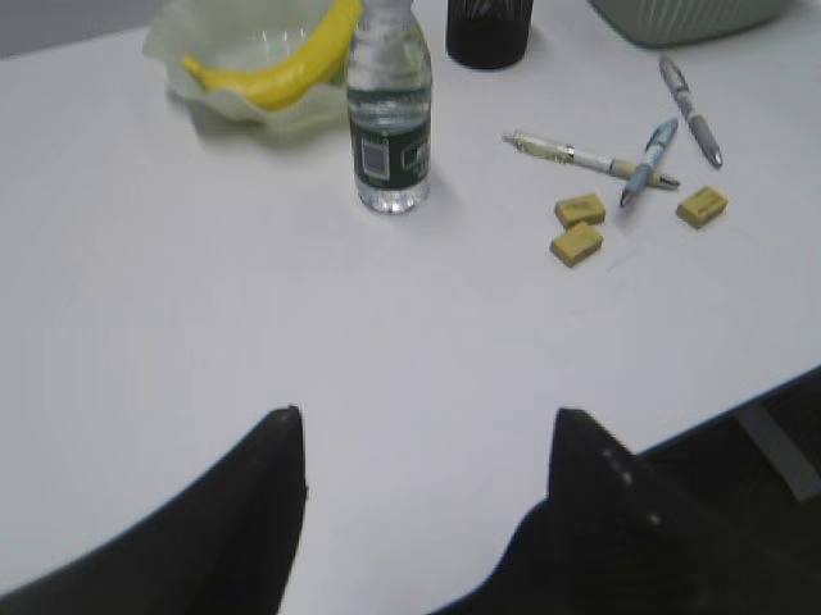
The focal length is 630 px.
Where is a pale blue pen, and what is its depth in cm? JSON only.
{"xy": [660, 141], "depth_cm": 50.4}
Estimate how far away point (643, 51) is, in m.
0.608
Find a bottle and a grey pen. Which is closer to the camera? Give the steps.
Bottle: pixel (389, 63), depth ≈ 39.0 cm
Grey pen: pixel (674, 80), depth ≈ 57.2 cm
Compare the depths: 39.0 < 57.2
Closer: bottle
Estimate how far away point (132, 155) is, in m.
0.521
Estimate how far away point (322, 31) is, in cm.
54.8
